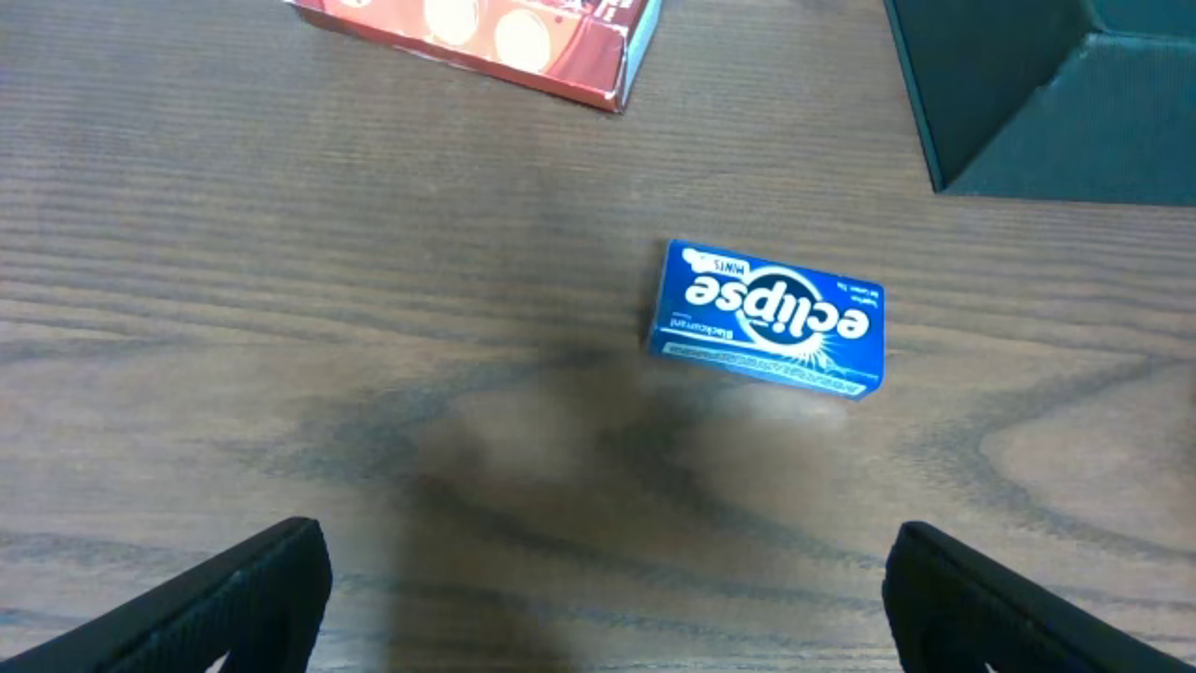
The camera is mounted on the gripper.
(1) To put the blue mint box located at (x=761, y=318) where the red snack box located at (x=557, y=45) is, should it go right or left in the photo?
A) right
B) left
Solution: B
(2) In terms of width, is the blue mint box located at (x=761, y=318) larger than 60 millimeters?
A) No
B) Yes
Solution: A
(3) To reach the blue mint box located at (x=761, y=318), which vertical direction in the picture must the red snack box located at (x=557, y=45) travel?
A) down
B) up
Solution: A
